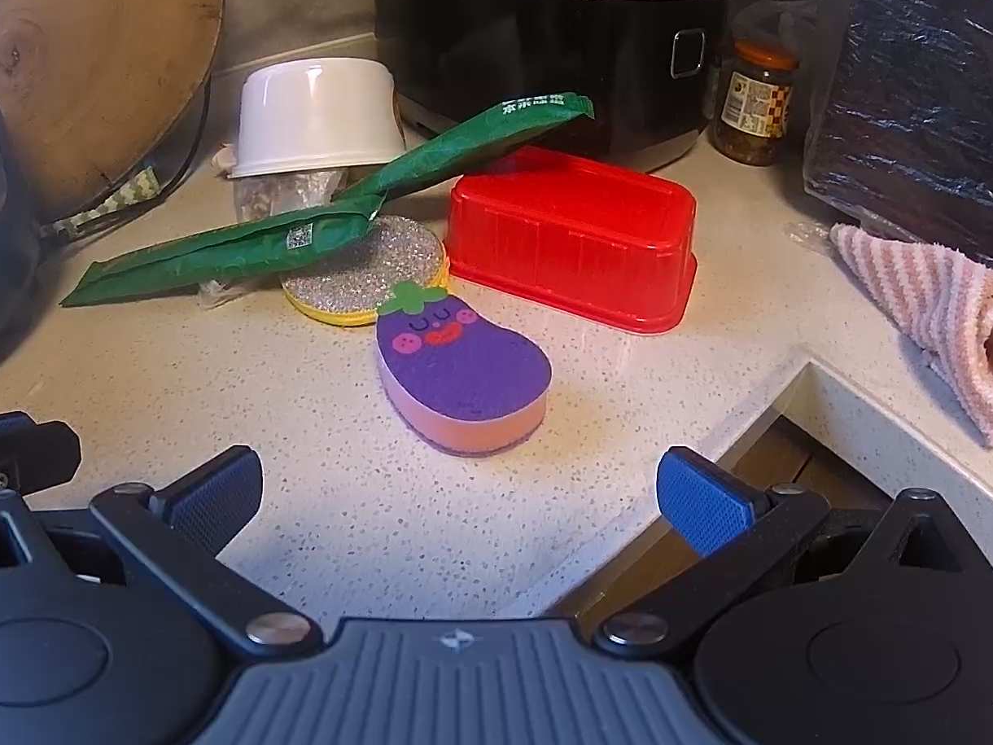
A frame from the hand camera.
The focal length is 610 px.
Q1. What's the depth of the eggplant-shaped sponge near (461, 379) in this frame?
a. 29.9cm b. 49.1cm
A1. a

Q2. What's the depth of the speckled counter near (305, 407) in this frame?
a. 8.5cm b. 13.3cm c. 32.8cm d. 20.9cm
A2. c

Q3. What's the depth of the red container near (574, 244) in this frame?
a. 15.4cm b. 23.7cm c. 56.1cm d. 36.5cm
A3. d

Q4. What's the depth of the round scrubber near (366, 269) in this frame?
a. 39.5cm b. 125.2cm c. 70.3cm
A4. a

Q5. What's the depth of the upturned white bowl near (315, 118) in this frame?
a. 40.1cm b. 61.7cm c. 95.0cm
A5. a

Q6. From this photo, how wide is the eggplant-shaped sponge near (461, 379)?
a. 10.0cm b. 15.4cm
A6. a

